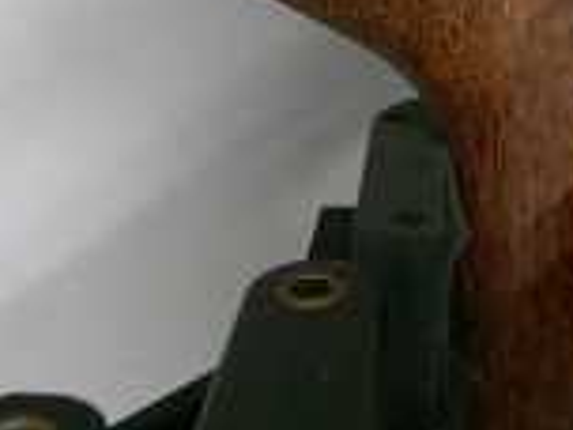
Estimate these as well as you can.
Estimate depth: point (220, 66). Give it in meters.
0.161 meters or so.

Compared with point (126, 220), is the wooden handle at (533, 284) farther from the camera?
No

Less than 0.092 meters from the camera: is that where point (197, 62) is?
No

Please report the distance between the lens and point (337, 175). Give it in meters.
It's roughly 0.158 meters from the lens.

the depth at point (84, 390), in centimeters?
Close to 15.1 centimeters.

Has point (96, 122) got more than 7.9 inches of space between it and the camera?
No

